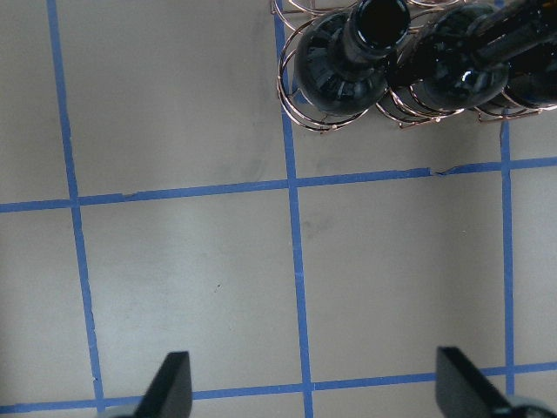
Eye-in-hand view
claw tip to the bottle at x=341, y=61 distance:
6.5 inches
